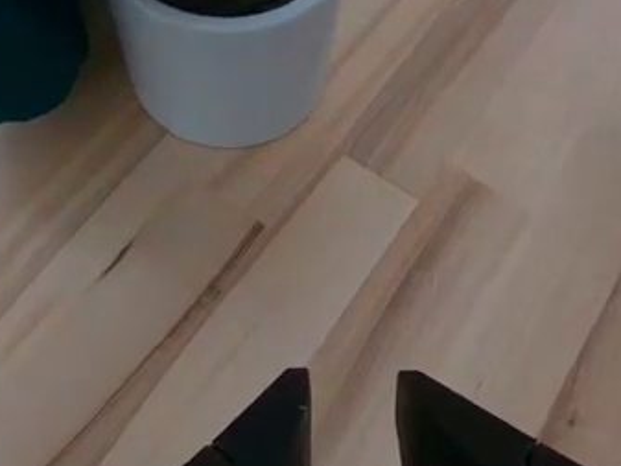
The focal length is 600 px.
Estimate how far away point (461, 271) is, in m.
0.26
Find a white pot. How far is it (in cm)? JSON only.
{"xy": [229, 74], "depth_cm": 22.6}
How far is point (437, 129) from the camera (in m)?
0.28
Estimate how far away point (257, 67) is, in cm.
22.5
